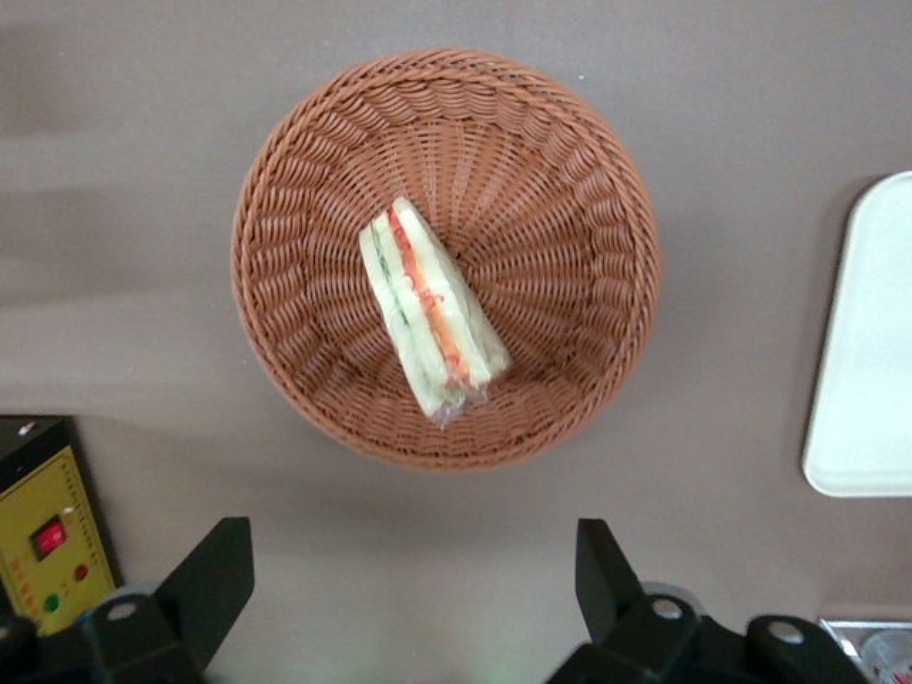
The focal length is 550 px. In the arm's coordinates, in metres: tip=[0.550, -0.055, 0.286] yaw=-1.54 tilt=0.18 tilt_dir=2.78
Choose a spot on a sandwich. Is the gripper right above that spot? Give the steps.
Sandwich: at (428, 312)
Going straight down, the gripper lands at: (458, 338)
Offset right in the picture ≈ -0.021 m
Offset up in the picture ≈ 0.011 m
Picture right, in the arm's axes = (cos(yaw), sin(yaw)) = (cos(-1.54), sin(-1.54)) = (0.031, -1.000)
Picture up, in the arm's axes = (-sin(yaw), cos(yaw)) = (1.000, 0.031)
Move = offset right × picture right + offset up × picture up = -0.021 × (0.031, -1.000) + 0.011 × (1.000, 0.031) = (0.010, 0.021) m
Target = tip + move = (0.550, -0.055) + (0.010, 0.021) = (0.560, -0.034) m
Length of the move = √(0.010² + 0.021²) = 0.023 m
Lined up (within 0.02 m)? 0.023 ≥ 0.02, so no
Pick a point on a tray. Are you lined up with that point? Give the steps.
Tray: at (869, 356)
Going straight down, the gripper lands at: (458, 338)
Offset right in the picture ≈ 0.316 m
Offset up in the picture ≈ -0.048 m
Picture right, in the arm's axes = (cos(yaw), sin(yaw)) = (cos(-1.54), sin(-1.54)) = (0.031, -1.000)
Picture up, in the arm's axes = (-sin(yaw), cos(yaw)) = (1.000, 0.031)
Move = offset right × picture right + offset up × picture up = 0.316 × (0.031, -1.000) + (-0.048) × (1.000, 0.031) = (-0.038, -0.317) m
Target = tip + move = (0.550, -0.055) + (-0.038, -0.317) = (0.512, -0.372) m
Length of the move = √((-0.038)² + (-0.317)²) = 0.319 m
Lined up (within 0.02 m)? 0.319 ≥ 0.02, so no
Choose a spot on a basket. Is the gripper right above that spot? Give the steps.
Basket: at (292, 171)
Going straight down, the gripper lands at: (458, 338)
Offset right in the picture ≈ -0.115 m
Offset up in the picture ≈ 0.095 m
Picture right, in the arm's axes = (cos(yaw), sin(yaw)) = (cos(-1.54), sin(-1.54)) = (0.031, -1.000)
Picture up, in the arm's axes = (-sin(yaw), cos(yaw)) = (1.000, 0.031)
Move = offset right × picture right + offset up × picture up = -0.115 × (0.031, -1.000) + 0.095 × (1.000, 0.031) = (0.091, 0.118) m
Target = tip + move = (0.550, -0.055) + (0.091, 0.118) = (0.641, 0.063) m
Length of the move = √(0.091² + 0.118²) = 0.149 m
Lined up (within 0.02 m)? 0.149 ≥ 0.02, so no
